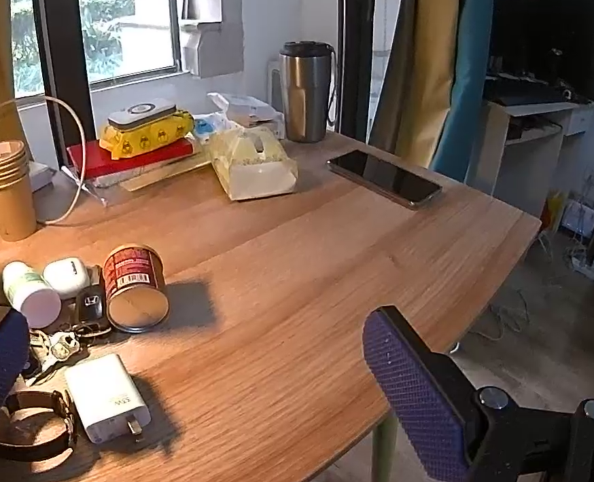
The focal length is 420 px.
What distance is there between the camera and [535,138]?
125.7 cm

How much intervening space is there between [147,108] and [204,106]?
192.5 cm

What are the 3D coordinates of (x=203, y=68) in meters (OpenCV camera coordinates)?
(-0.527, -1.016, 2.283)

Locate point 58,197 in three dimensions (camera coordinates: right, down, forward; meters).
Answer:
(-0.343, -0.059, 0.536)

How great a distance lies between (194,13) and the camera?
224.7 centimetres

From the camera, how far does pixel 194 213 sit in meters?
0.52

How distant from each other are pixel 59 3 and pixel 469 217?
2.377 feet

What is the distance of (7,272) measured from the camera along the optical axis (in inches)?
12.95

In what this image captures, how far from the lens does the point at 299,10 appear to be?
8.173ft

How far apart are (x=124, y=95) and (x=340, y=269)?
215.6cm

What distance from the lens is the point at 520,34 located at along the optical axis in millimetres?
1478

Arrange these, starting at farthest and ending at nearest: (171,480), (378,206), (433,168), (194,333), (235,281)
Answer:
(433,168), (378,206), (235,281), (194,333), (171,480)

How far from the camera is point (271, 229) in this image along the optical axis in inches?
19.43

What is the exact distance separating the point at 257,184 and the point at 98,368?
0.32 meters

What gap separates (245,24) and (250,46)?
0.487 feet

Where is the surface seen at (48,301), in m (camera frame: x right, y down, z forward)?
(-0.217, 0.060, 0.324)

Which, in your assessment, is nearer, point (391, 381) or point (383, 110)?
point (391, 381)

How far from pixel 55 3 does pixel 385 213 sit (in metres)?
0.62

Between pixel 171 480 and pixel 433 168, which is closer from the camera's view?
pixel 171 480

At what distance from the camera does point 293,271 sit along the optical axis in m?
0.43

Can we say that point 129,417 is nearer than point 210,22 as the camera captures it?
Yes

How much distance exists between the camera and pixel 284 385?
0.32 m

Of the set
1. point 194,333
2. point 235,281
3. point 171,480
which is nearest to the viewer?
point 171,480
